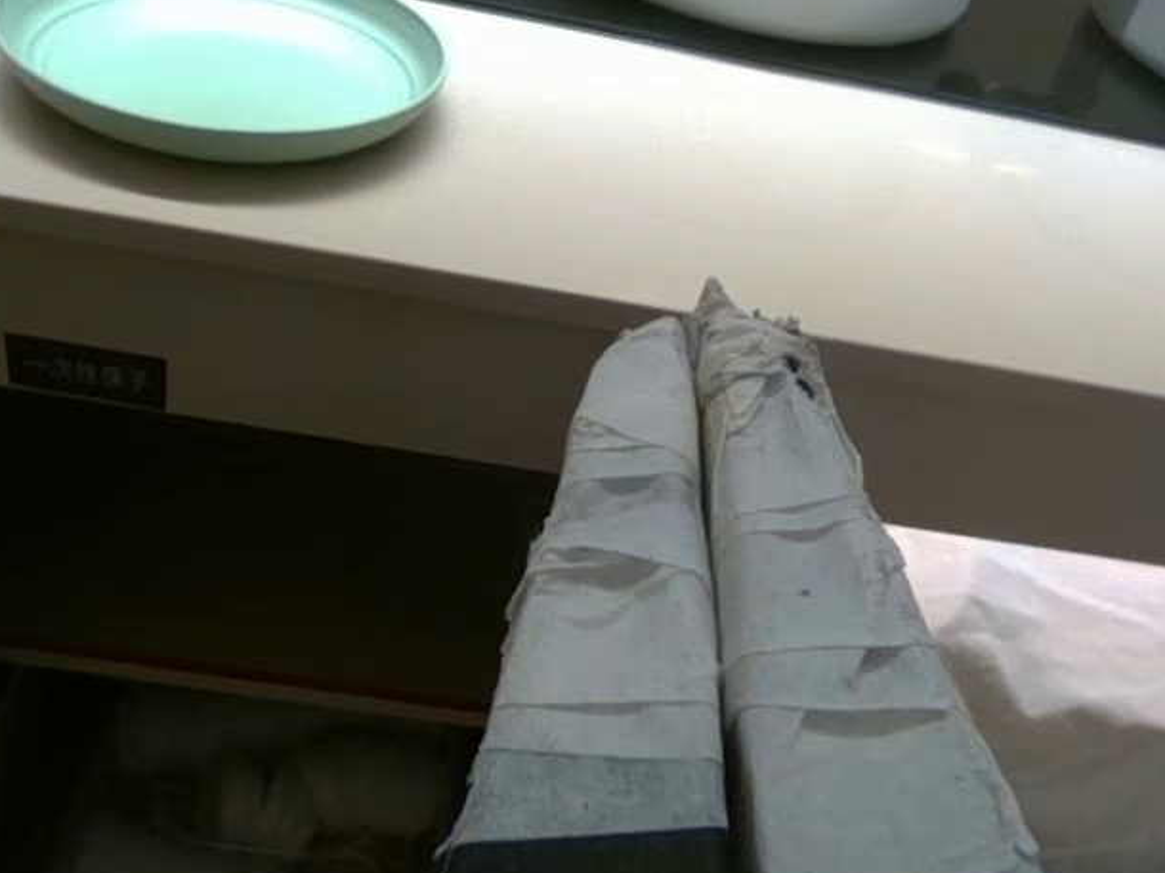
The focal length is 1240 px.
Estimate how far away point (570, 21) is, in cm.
73.7
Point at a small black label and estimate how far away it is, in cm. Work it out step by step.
Pixel: (86, 371)
Edges: (7, 360), (169, 386)
Size in the image = √((169 - 7)² + (386 - 360)²) = 164 px
True size ≈ 7.0 cm
Distance = focal length · true size / size in the image = 1240 · 7.0 / 164 = 52.9 cm
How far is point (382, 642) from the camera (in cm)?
89.6
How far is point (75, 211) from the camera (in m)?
0.47
